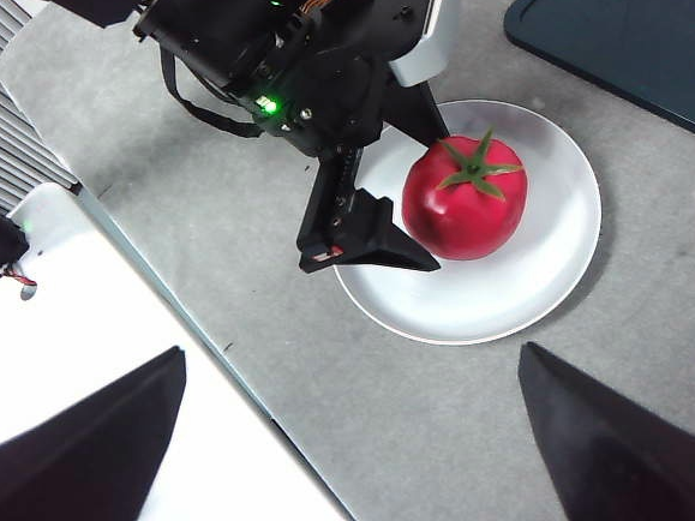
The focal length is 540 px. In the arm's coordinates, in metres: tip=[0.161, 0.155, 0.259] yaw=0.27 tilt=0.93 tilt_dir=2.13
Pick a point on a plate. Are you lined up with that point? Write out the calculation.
Plate: pixel (498, 299)
Where the gripper would land if lowered straight down: (495, 467)
Gap right in the image ~ 0.016 m
Gap up in the image ~ 0.100 m
Image right, in the arm's axes = (cos(yaw), sin(yaw)) = (cos(0.27), sin(0.27)) = (0.964, 0.267)
Image up, in the arm's axes = (-sin(yaw), cos(yaw)) = (-0.267, 0.964)
Move = gap right * image right + gap up * image up = 0.016 * (0.964, 0.267) + 0.100 * (-0.267, 0.964) = (-0.011, 0.101) m
Goal = tip + move = (0.161, 0.155) + (-0.011, 0.101) = (0.150, 0.256) m
Distance to move = sqrt((-0.011)**2 + 0.101**2) = 0.102 m
Lined up (within 0.02 m)? 0.102 >= 0.02, so no
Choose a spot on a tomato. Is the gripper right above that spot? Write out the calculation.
Tomato: pixel (463, 201)
Where the gripper would land if lowered straight down: (495, 467)
Gap right in the image ~ 0.011 m (as if seen from straight overhead; perspective puts the point's pixel left of the landing spot)
Gap up in the image ~ 0.130 m
Image right, in the arm's axes = (cos(yaw), sin(yaw)) = (cos(0.27), sin(0.27)) = (0.964, 0.267)
Image up, in the arm's axes = (-sin(yaw), cos(yaw)) = (-0.267, 0.964)
Move = gap right * image right + gap up * image up = 0.011 * (0.964, 0.267) + 0.130 * (-0.267, 0.964) = (-0.024, 0.128) m
Goal = tip + move = (0.161, 0.155) + (-0.024, 0.128) = (0.137, 0.283) m
Distance to move = sqrt((-0.024)**2 + 0.128**2) = 0.130 m
Lined up (within 0.02 m)? 0.130 >= 0.02, so no
